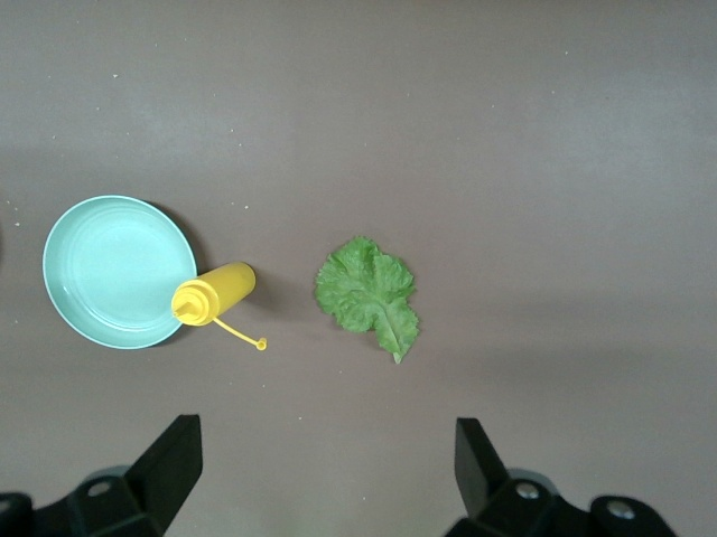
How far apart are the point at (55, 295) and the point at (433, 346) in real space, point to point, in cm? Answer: About 49.5 cm
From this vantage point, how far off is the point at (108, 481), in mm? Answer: About 109 mm
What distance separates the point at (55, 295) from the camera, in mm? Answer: About 556 mm
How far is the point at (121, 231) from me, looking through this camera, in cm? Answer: About 55.6 cm
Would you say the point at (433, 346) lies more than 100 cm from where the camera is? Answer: No
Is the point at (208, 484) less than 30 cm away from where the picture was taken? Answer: No
